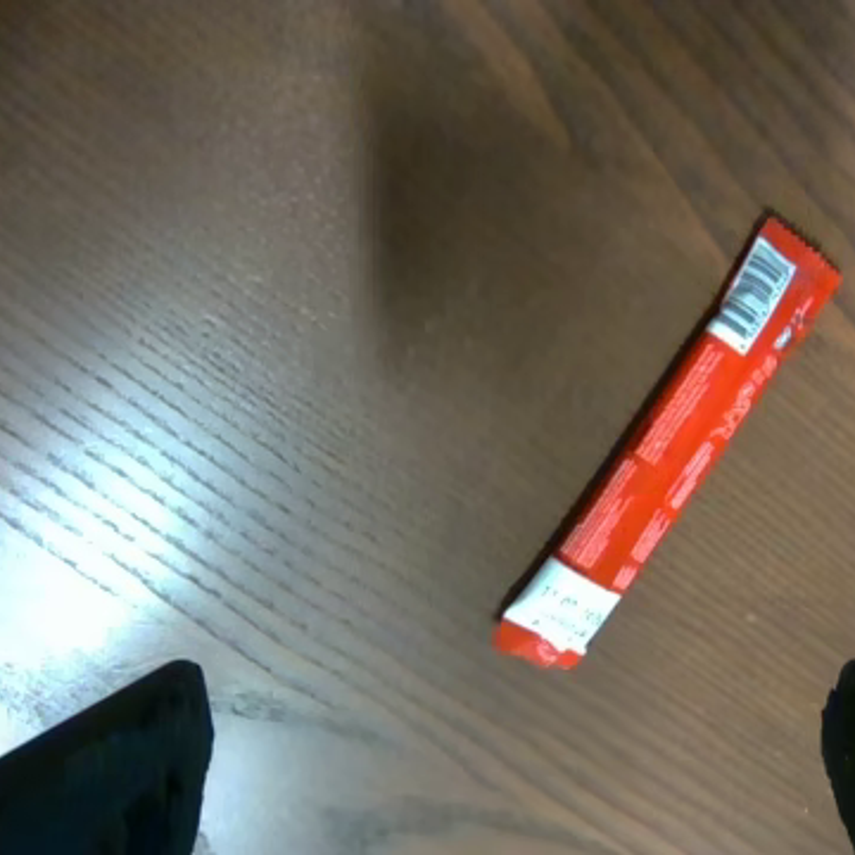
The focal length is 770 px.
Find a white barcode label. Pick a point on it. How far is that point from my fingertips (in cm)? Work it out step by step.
Where the fingertips would meet: at (499, 700), depth ≈ 9.5 cm
White barcode label: at (756, 293), depth ≈ 23.2 cm
Ahead = object depth - fingertip depth = 23.2 - 9.5 = 13.7 cm
Right of the fingertips ≈ 7.6 cm
Down from the fingertips ≈ -7.4 cm
Straight-line distance = sqrt(ahead^2 + right^2 + down^2) = sqrt(13.7^2 + 7.6^2 + (-7.4)^2) = 17.3 cm
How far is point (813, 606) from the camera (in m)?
0.273
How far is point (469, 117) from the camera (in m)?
0.213
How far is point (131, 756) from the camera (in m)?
0.084
